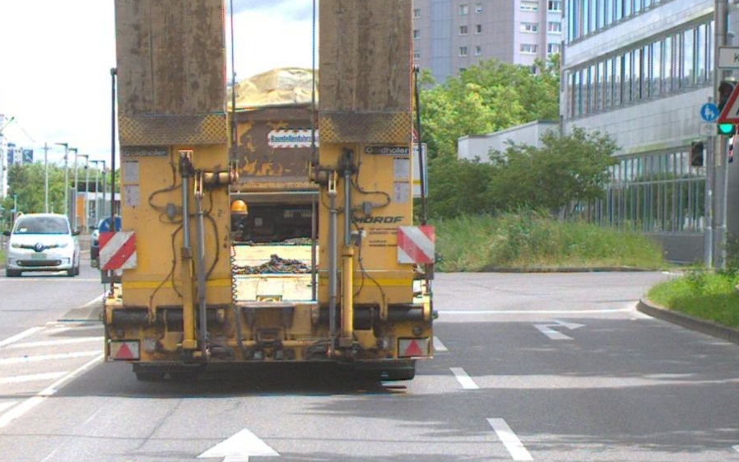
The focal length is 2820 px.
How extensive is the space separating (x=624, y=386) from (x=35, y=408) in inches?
187

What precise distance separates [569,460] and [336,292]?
18.1ft

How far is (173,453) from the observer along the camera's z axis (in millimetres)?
16296

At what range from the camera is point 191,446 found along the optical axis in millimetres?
16738

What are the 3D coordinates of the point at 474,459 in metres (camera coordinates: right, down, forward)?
(0.60, 1.29, 16.09)

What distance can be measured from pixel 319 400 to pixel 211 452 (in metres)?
3.99

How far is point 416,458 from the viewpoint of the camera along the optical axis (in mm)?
16114

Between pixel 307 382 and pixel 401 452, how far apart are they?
5.52 meters

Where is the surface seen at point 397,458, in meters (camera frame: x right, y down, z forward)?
(0.16, 1.29, 16.15)

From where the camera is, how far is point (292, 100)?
32.2 meters

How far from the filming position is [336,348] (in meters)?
21.2

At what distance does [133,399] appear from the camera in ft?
67.0

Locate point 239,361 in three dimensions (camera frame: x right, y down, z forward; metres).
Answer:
(-1.13, 1.13, 24.43)

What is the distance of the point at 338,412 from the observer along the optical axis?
18.8 metres

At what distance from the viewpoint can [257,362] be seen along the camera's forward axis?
962 inches

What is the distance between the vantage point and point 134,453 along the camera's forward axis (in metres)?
16.2

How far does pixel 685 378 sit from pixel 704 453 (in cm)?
575

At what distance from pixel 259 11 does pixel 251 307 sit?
86.9 inches
